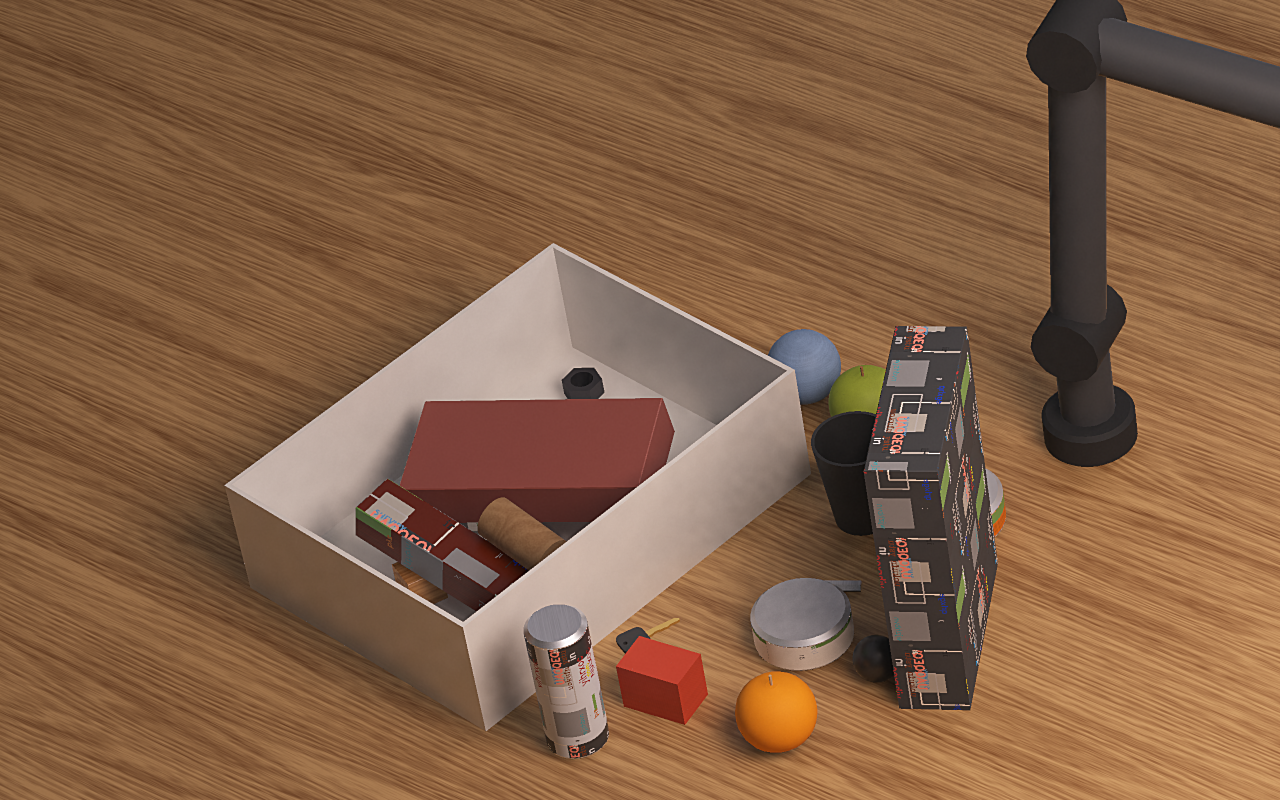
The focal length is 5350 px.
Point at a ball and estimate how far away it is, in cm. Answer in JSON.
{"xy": [873, 658], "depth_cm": 444.3}
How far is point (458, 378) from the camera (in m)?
4.757
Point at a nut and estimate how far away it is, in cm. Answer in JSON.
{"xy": [583, 384], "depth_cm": 481.0}
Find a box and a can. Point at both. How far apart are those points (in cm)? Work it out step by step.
Box: at (931, 517), depth ≈ 429.2 cm
Can: at (566, 681), depth ≈ 438.8 cm
Offset across the image ≈ 32.4 cm
Depth offset = 438.8 - 429.2 = 9.6 cm
Distance = √(offset across the image² + depth offset²) = √(32.4² + 9.6²) = 33.8 cm
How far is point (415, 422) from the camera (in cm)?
473.8
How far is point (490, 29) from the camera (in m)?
5.250
